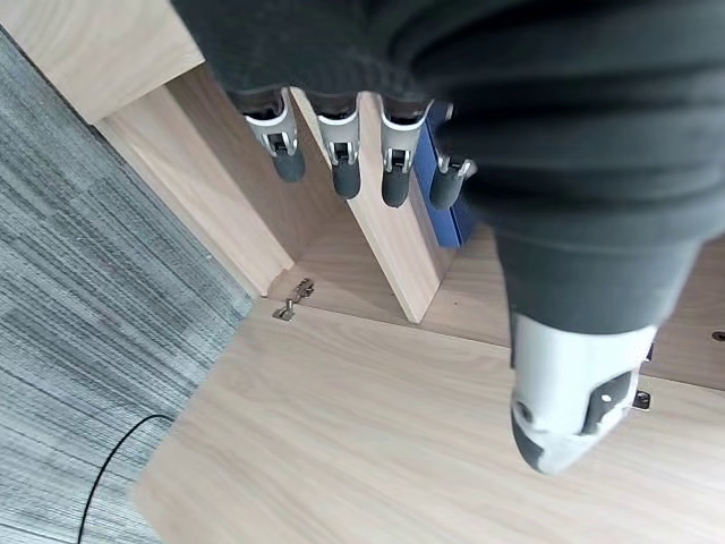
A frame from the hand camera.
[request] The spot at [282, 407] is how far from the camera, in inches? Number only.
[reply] 24.1
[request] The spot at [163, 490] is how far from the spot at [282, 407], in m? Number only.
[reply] 0.287
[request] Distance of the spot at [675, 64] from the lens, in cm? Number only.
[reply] 4.1
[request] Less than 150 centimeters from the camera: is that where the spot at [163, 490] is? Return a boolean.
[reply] True
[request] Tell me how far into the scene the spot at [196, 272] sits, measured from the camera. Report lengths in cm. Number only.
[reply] 73.9
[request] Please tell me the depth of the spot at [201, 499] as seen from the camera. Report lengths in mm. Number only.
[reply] 609
